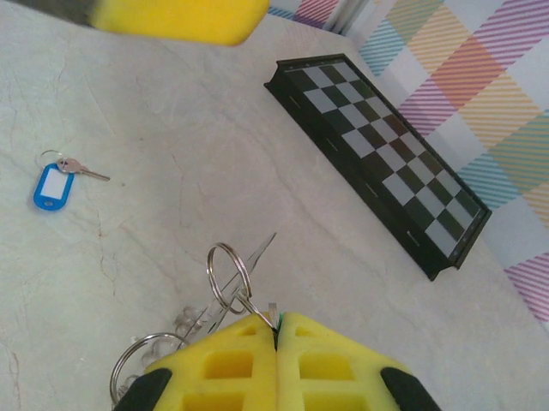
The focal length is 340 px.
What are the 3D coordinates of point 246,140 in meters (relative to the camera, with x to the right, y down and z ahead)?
(-0.029, -0.080, 0.412)

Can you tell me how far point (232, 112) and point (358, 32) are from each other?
0.478 m

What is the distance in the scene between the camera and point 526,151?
1.648 ft

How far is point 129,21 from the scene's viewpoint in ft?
0.218

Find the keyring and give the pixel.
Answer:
[230,276]

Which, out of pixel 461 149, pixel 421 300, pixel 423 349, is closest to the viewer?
pixel 423 349

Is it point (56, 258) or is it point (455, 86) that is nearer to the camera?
point (56, 258)

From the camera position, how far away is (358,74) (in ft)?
1.844

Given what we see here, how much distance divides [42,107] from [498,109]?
24.31 inches

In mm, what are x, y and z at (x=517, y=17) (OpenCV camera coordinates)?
(372, -285, 504)

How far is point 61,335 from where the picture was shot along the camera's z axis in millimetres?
225

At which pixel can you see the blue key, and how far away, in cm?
[51,186], 27.0 cm

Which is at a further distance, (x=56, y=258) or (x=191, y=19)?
(x=56, y=258)

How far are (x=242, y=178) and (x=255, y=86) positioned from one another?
17.8 centimetres

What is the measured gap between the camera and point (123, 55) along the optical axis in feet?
1.294

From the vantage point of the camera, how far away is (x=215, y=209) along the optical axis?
1.105 feet

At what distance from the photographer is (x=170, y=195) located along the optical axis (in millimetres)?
321

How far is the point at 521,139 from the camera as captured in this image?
50.6 cm

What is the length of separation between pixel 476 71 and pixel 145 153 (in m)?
0.542

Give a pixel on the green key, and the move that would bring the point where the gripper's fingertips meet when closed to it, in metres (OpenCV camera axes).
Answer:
(273,321), offset (-0.001, -0.006, -0.008)
